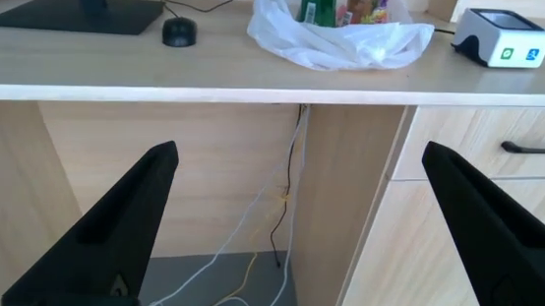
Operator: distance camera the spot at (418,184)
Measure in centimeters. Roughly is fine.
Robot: Around 51 cm.
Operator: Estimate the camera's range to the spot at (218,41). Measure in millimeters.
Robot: Around 514 mm.
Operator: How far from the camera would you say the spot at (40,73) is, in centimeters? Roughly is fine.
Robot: Around 37 cm.
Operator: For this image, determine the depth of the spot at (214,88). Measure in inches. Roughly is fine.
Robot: Around 14 in.
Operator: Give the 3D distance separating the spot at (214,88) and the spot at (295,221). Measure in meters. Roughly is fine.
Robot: Around 0.83 m.
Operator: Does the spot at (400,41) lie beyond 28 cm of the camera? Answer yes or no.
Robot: Yes.
